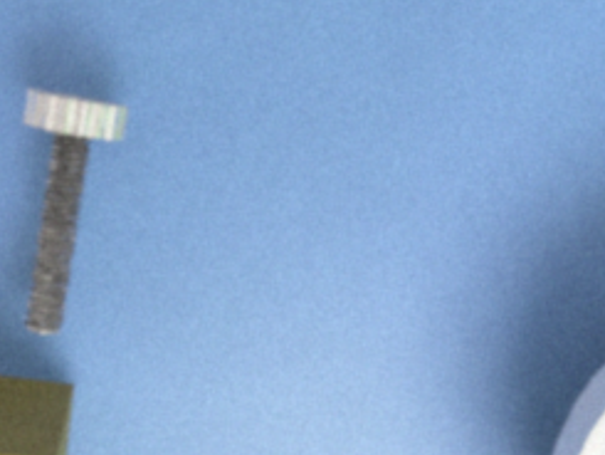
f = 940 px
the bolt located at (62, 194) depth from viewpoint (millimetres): 173
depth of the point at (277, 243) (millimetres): 194
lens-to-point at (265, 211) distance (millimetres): 192
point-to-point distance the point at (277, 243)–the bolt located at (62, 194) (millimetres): 46
